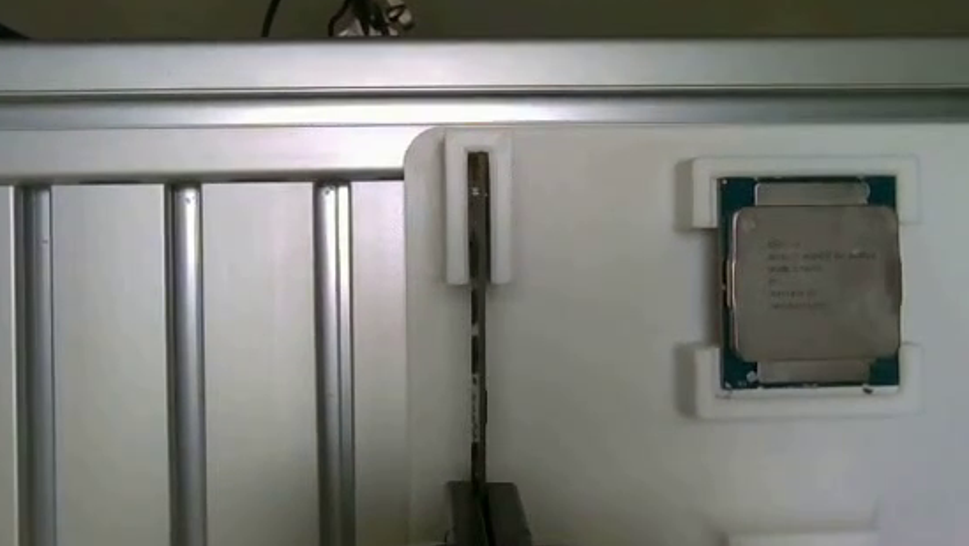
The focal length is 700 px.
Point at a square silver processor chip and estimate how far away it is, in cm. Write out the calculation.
Pixel: (814, 288)
Opposite edges: (728, 283), (901, 283)
Size in the image = 901 - 728 = 173 px
True size ≈ 4.3 cm
Distance = focal length * true size / size in the image = 700 * 4.3 / 173 = 17.4 cm
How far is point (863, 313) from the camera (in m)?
0.168
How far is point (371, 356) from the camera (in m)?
0.185
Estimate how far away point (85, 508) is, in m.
0.182
